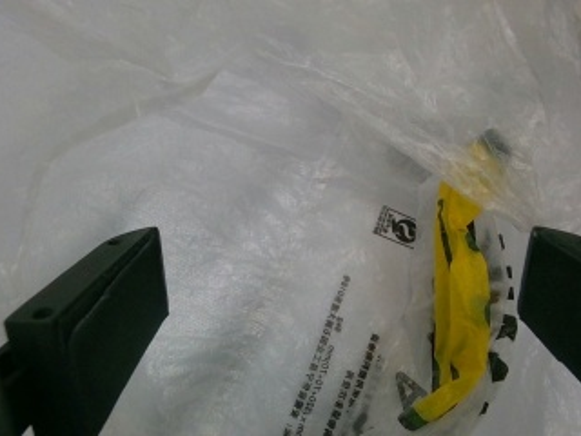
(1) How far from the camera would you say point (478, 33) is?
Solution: Maybe 14.4 centimeters.
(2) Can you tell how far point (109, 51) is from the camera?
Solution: Close to 20.5 centimeters.
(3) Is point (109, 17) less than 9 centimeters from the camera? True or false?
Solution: False.
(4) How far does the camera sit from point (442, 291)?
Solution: It's 15.3 centimeters away.
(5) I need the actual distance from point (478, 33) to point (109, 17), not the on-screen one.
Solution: Around 18.5 centimeters.
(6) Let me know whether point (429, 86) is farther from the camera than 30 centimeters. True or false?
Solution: False.
